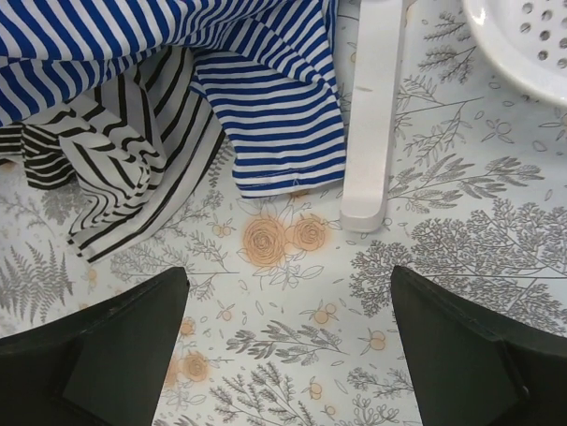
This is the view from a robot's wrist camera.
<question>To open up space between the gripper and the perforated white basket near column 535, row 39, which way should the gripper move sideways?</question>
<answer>Left</answer>
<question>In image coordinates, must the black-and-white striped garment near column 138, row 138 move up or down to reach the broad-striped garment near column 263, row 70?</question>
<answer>Up</answer>
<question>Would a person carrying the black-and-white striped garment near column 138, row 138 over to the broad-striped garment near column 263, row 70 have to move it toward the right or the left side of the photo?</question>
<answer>Right</answer>
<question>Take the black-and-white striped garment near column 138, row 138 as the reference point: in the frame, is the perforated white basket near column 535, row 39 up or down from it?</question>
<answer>Up</answer>
